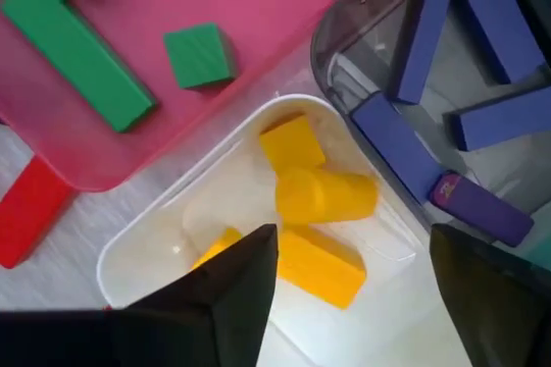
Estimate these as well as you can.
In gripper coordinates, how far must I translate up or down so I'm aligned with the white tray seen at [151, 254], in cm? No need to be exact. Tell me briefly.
Move 5 centimeters down.

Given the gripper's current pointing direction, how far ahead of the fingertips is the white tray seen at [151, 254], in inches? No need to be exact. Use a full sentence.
In the gripper's forward direction, the gap from the tips to the white tray seen at [151, 254] measures 3 inches.

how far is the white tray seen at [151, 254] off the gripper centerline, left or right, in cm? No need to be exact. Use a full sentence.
I need to move sideways to line up with the white tray seen at [151, 254], and the move is 11 centimeters to the left.

